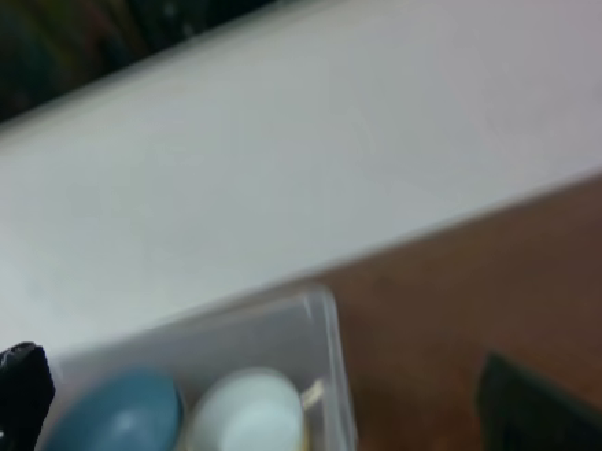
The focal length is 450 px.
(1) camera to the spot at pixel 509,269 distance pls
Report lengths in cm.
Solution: Looks like 56.5 centimeters.
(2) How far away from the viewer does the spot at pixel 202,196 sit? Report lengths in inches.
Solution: Looks like 23.8 inches.
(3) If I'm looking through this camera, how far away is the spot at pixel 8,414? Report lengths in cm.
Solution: Maybe 7.7 centimeters.
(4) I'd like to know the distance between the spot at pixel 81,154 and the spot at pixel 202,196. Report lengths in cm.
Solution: The distance is about 16.7 centimeters.
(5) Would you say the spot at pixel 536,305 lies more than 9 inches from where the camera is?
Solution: Yes
